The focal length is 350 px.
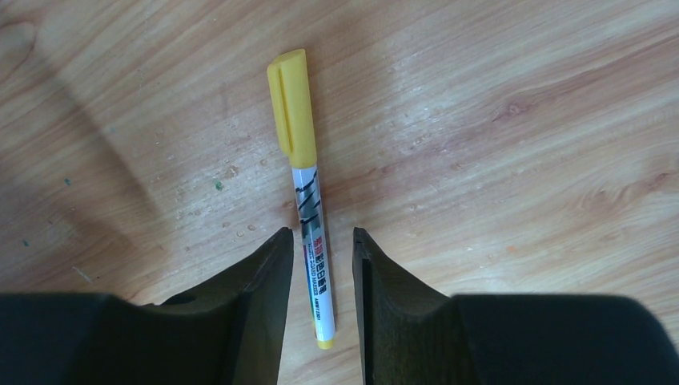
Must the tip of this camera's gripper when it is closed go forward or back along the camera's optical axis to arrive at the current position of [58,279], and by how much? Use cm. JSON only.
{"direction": "forward", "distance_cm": 2.3}

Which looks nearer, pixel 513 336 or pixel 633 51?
pixel 513 336

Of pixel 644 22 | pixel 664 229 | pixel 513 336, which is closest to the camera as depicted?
pixel 513 336

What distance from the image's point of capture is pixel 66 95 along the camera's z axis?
0.432ft

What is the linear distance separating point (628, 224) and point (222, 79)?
0.592ft

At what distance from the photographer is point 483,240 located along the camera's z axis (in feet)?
0.506

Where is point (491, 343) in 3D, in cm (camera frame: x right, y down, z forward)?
(1.5, 1.5, 3.2)

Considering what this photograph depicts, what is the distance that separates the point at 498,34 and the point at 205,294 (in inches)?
4.82

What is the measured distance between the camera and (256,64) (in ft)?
0.410

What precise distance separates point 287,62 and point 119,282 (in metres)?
0.141

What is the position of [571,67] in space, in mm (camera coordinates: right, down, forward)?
(84, -44, 122)

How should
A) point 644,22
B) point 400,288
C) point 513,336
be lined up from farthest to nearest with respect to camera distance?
point 644,22 → point 400,288 → point 513,336

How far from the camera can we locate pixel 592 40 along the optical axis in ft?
0.387

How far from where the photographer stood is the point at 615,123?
13.0 cm

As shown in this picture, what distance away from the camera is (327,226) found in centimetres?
15.4

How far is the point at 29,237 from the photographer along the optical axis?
161 millimetres

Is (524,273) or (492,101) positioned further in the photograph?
(524,273)

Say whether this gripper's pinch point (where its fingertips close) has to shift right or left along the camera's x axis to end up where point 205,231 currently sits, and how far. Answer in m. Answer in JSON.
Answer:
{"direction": "left", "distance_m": 0.054}

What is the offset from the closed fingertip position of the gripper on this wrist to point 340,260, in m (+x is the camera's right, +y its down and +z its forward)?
(0.008, 0.013, 0.012)

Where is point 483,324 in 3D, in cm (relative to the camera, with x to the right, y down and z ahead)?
(1.4, 1.3, 3.4)

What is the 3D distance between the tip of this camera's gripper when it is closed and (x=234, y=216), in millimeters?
40

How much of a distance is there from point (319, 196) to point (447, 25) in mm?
78

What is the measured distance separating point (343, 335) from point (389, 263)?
0.098m

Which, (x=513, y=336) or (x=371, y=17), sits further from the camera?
(x=371, y=17)

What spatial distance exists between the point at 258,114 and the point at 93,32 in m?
0.064

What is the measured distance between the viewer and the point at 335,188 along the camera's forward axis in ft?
0.477

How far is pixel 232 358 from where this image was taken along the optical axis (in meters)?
0.062
